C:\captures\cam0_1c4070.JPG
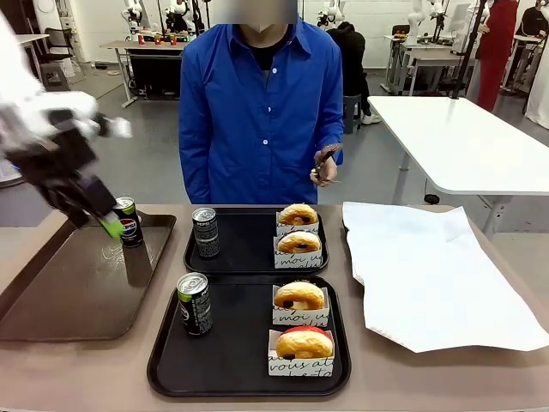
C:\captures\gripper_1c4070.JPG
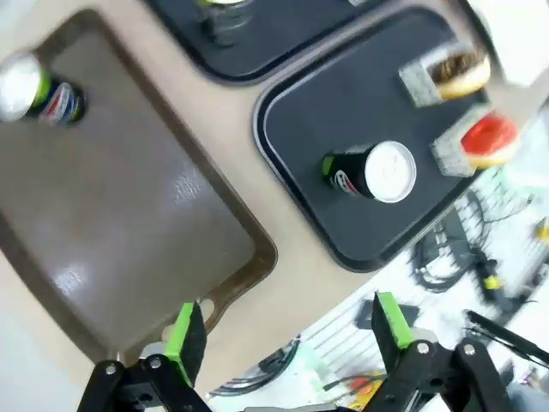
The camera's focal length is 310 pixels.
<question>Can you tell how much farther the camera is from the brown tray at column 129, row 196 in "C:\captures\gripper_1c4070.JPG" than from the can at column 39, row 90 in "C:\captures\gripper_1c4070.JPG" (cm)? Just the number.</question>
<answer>13.6</answer>
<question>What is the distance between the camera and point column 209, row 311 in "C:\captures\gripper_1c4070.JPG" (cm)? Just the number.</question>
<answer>35.3</answer>
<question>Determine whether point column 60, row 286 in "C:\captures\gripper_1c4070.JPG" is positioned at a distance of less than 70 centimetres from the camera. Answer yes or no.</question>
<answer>Yes</answer>
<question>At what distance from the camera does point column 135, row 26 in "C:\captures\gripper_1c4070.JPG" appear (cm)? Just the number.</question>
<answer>29.4</answer>
